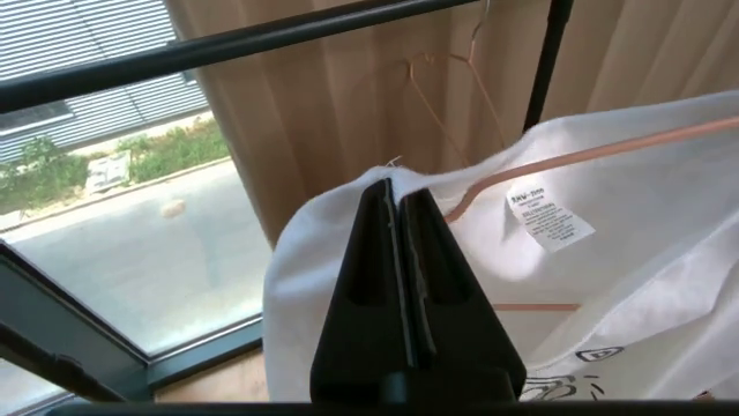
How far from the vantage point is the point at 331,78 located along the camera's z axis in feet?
1.979

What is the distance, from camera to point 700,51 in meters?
0.834

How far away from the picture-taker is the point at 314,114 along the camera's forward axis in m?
0.641

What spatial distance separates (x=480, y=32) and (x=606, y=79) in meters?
0.365

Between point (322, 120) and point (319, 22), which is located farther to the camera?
point (322, 120)

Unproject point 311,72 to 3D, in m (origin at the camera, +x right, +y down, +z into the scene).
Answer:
(-0.085, -0.215, 0.584)

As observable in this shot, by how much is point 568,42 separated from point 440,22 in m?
0.300

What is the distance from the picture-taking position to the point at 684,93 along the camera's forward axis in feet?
3.007

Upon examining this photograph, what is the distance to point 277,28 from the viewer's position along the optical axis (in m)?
0.402

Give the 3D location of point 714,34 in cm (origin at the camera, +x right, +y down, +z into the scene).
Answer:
(76.3, -38.3, 80.8)

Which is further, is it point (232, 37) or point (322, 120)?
point (322, 120)

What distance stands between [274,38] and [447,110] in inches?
17.76

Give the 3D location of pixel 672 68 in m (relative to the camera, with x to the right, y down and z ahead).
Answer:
(0.707, -0.324, 0.848)

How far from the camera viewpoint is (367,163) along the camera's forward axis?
78.3 centimetres

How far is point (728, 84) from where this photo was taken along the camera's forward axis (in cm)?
93.5

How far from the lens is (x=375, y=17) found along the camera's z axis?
418 mm

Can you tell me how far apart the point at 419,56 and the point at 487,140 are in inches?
12.15

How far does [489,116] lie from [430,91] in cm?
17.5

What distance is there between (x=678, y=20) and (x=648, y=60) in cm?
8.4

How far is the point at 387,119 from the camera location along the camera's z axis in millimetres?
724

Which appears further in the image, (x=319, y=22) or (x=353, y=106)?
(x=353, y=106)
